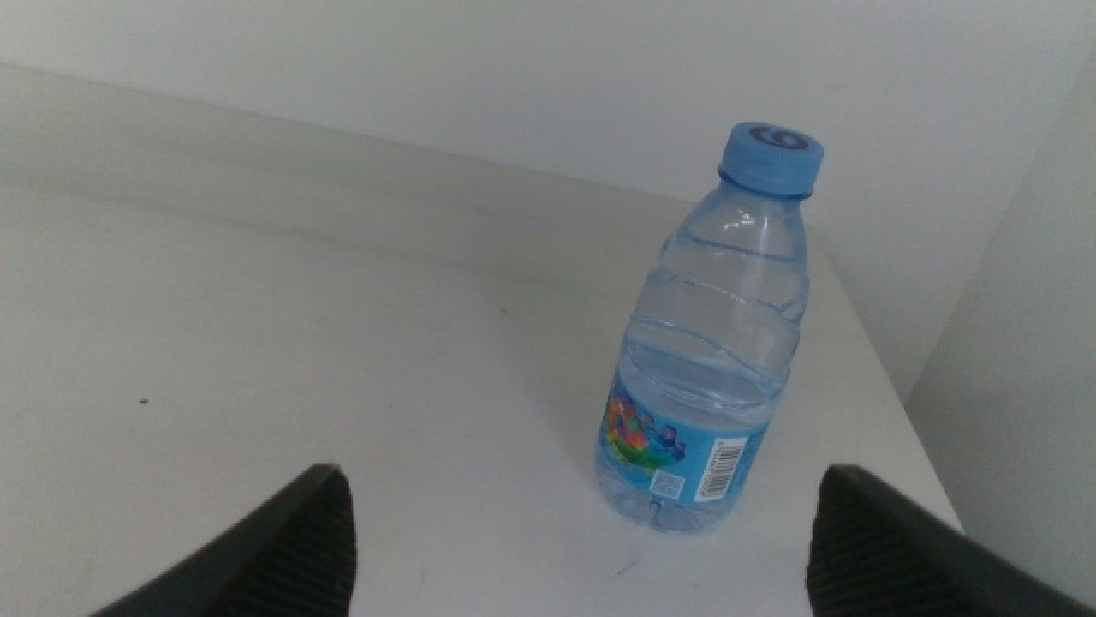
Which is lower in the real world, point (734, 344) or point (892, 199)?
point (892, 199)

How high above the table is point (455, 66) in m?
~0.063 m

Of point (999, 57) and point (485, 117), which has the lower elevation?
point (485, 117)

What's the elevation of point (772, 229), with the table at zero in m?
~0.143 m

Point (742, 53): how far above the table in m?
~0.119 m

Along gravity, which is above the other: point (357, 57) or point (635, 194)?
point (357, 57)

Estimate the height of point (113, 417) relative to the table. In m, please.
~0.000 m

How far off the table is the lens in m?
~0.240 m

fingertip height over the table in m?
~0.153 m

